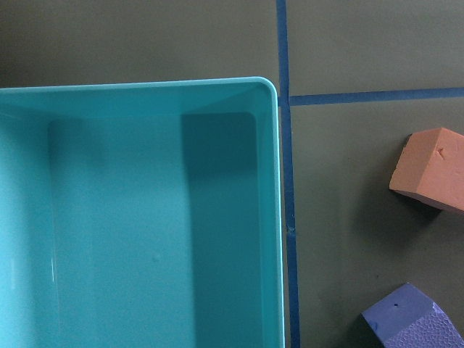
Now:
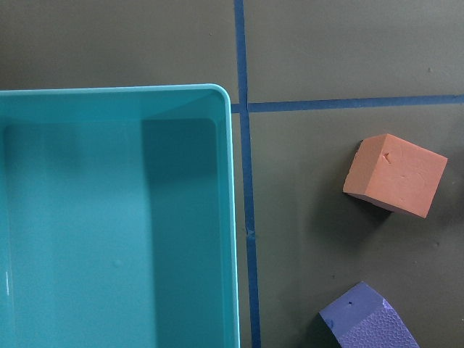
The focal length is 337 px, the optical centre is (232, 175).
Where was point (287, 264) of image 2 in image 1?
[328, 263]
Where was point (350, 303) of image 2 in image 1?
[396, 305]
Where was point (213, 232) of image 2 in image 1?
[252, 228]
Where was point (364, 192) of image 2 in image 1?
[415, 190]
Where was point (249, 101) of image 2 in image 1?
[291, 94]
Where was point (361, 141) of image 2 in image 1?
[410, 135]
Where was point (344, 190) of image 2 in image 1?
[391, 187]
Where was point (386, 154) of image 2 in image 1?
[440, 149]
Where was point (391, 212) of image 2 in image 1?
[442, 211]
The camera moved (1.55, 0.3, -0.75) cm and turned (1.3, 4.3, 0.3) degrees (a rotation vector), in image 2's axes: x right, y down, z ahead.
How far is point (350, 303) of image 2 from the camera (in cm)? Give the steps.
Match in image 1: (396, 305)
Lens distortion: small
With the camera's turn undone = (396, 305) rotated by (-1.3, -4.3, -0.3) degrees = (368, 309)
Shift in x = 368 - 350 = 18 px
Pixels from centre = 368 - 232 = 136 px
Depth = (focal length * move right - pixels from centre * move ahead) / shift = (337 * 1.55 - 136 * (-0.75)) / 18 = (522.35 - (-102)) / 18 = 624.35 / 18 = 34.7 cm
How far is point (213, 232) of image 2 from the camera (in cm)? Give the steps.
Match in image 1: (252, 228)
Lens distortion: small
With the camera's turn undone = (252, 228) rotated by (-1.3, -4.3, -0.3) degrees = (227, 236)
Shift in x = 227 - 213 = 14 px
Pixels from centre = 227 - 232 = -5 px
Depth = (focal length * move right - pixels from centre * move ahead) / shift = (337 * 1.55 - (-5) * (-0.75)) / 14 = (522.35 - 3.75) / 14 = 518.6 / 14 = 37.0 cm
